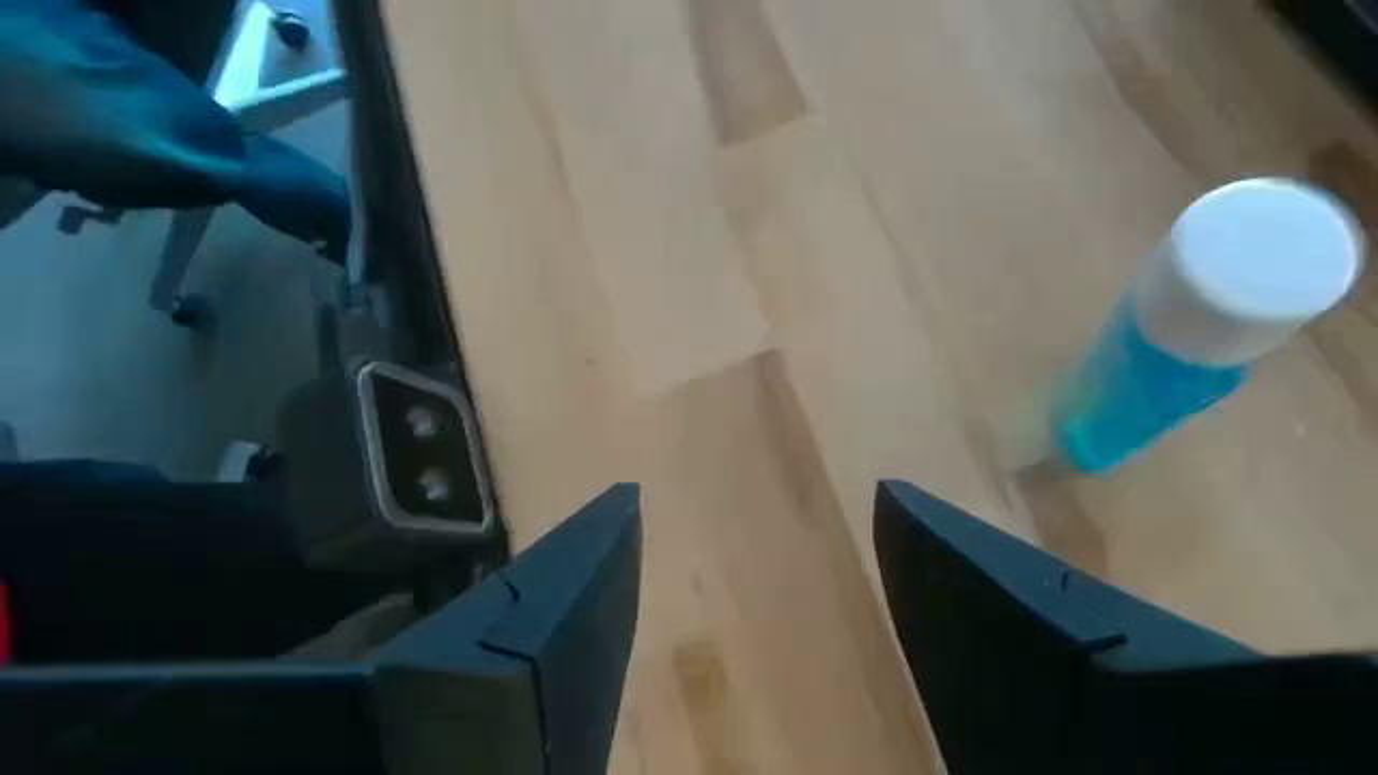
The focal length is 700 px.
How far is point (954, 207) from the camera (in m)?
0.200
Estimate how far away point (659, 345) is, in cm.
20.9
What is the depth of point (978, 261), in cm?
19.5
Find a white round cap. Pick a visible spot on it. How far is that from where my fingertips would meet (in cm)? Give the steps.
Where the fingertips would meet: pixel (771, 504), depth: about 10.9 cm
White round cap: pixel (1256, 265), depth: about 9.5 cm
Forward = object depth - fingertip depth = 9.5 - 10.9 = -1.4 cm
Right of the fingertips: about 6.5 cm
Down from the fingertips: about -3.5 cm
Distance = sqrt(forward^2 + right^2 + down^2) = sqrt((-1.4)^2 + 6.5^2 + (-3.5)^2) = 7.5 cm
